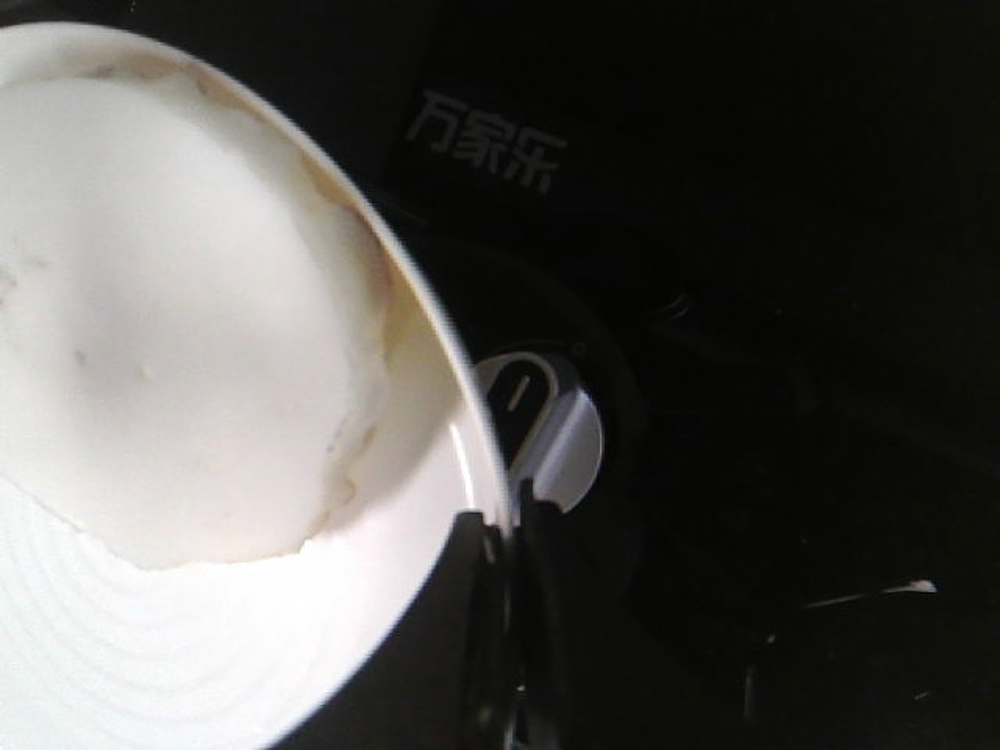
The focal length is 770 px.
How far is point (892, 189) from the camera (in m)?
0.18
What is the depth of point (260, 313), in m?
0.11
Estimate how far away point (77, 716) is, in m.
0.15
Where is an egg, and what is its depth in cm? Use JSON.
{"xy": [192, 300], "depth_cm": 11.5}
